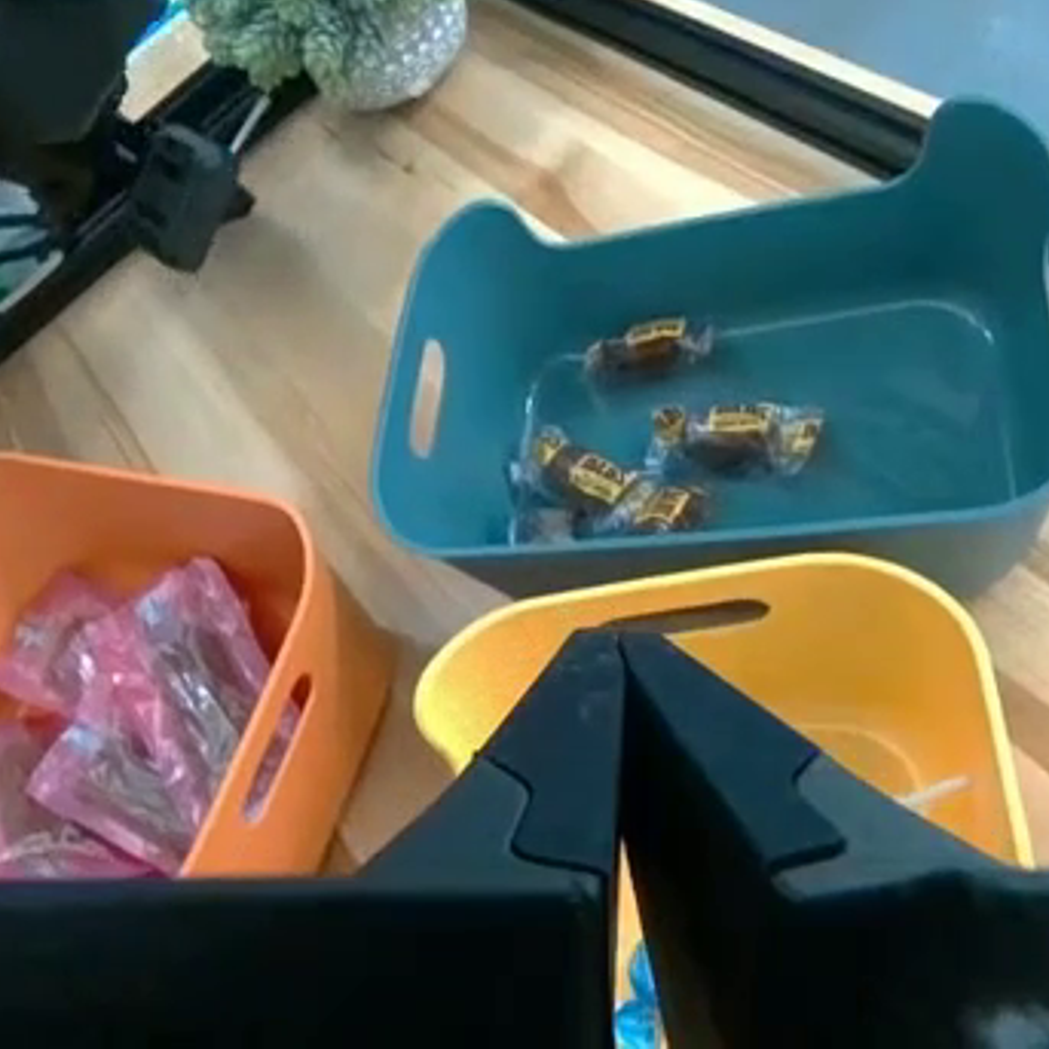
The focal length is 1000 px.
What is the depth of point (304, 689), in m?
0.31
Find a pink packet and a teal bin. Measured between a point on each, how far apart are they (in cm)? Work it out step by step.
Pink packet: pixel (29, 671), depth: about 40.3 cm
Teal bin: pixel (897, 301), depth: about 35.2 cm
Gap across the image: about 36.3 cm
Depth gap = 40.3 - 35.2 = 5.1 cm
Straight-line distance = sqrt(gap across the image^2 + depth gap^2) = sqrt(36.3^2 + 5.1^2) = 36.7 cm
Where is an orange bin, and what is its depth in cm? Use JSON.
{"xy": [29, 515], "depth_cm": 40.5}
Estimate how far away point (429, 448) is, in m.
0.34
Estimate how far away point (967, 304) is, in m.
0.34
